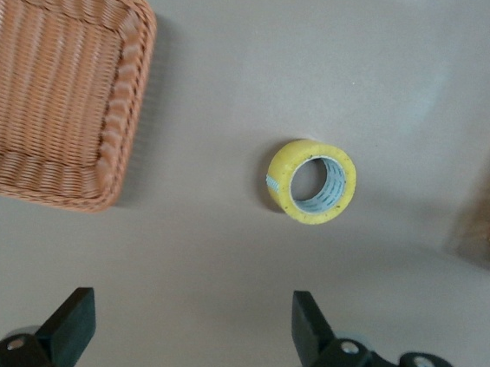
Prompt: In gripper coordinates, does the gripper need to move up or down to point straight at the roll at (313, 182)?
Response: Up.

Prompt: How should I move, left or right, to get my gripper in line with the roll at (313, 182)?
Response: Right.

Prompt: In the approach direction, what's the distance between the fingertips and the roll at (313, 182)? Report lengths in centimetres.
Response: 33.3 centimetres.

